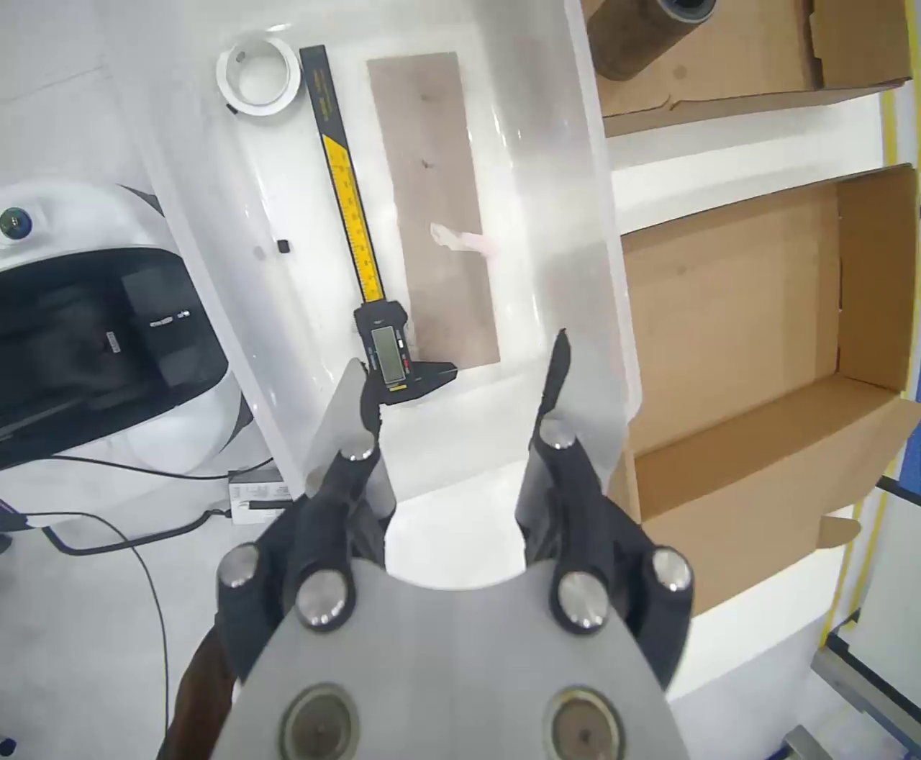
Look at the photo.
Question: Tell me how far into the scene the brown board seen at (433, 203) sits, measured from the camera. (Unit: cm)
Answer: Its depth is about 23.8 cm.

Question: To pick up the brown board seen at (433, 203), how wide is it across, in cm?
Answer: Somewhere near 5.8 cm.

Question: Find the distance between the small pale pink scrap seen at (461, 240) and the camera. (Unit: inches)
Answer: Close to 9.8 in.

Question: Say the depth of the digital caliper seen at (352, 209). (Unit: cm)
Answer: 22.3 cm or so.

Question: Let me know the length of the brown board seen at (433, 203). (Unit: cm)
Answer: Best guess, 21.0 cm.

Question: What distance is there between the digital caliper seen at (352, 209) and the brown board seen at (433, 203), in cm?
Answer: Best guess: 5.5 cm.

